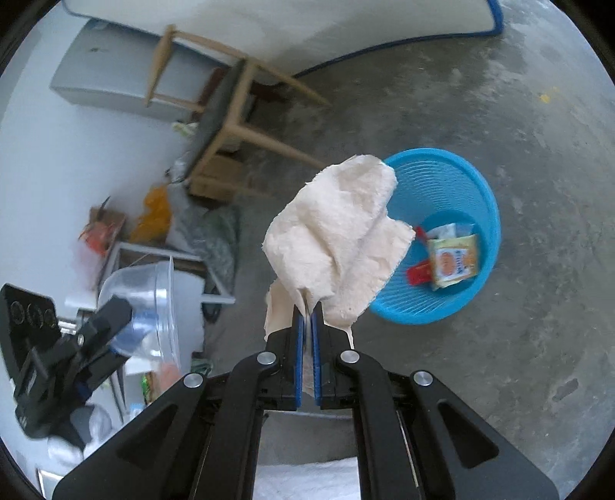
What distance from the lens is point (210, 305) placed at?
4.866 ft

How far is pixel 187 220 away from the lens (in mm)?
1268

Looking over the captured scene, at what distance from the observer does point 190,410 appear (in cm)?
4.9

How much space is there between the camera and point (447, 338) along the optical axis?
41.1cm

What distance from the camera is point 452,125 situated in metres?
0.441

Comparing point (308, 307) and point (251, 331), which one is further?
point (251, 331)

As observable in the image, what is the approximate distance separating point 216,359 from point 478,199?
158.6 cm

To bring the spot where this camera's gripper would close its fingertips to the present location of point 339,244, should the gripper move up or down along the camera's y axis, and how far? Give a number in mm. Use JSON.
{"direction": "up", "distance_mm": 42}

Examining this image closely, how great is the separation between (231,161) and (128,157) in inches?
43.39

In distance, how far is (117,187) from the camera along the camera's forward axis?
60.96 inches

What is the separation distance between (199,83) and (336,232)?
5.600ft

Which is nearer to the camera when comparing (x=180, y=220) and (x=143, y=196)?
(x=180, y=220)

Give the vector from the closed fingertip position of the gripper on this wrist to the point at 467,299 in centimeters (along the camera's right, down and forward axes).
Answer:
(19.0, 1.6, 9.9)

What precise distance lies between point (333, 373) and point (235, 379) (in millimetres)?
32

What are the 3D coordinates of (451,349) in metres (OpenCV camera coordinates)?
(0.307, 0.200, 0.399)

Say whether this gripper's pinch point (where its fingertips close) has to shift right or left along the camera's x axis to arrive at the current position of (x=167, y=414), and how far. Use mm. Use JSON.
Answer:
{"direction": "left", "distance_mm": 41}

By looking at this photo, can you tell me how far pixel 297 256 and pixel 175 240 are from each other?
1.722m

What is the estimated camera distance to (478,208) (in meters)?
0.305

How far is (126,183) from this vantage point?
158.9cm

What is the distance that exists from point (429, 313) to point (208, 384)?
0.915ft

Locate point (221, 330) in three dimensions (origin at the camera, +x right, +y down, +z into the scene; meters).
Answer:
(-0.511, 0.463, 1.339)

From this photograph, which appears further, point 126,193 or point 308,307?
point 126,193

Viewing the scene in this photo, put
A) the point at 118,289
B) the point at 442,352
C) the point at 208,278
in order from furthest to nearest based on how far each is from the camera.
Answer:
the point at 208,278 > the point at 442,352 > the point at 118,289

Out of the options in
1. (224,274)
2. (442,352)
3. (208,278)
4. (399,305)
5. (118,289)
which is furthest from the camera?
(208,278)

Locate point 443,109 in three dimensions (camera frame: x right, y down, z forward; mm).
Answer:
(365, -382, 457)

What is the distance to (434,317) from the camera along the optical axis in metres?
0.256

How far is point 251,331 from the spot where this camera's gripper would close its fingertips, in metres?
1.008
